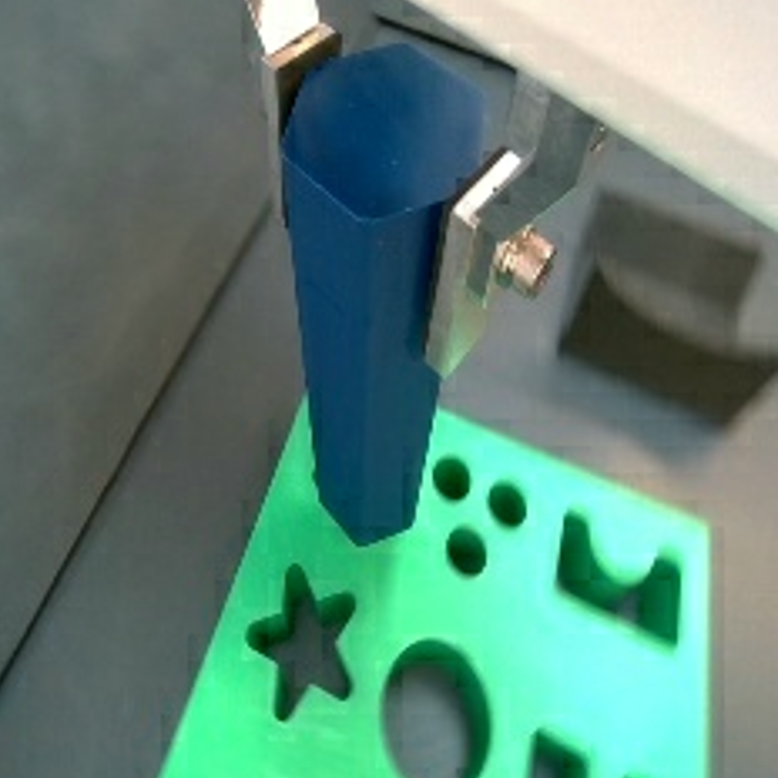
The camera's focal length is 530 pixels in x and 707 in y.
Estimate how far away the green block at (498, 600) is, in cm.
27.2
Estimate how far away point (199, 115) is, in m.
0.394
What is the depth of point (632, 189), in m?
0.453
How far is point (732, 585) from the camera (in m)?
0.317
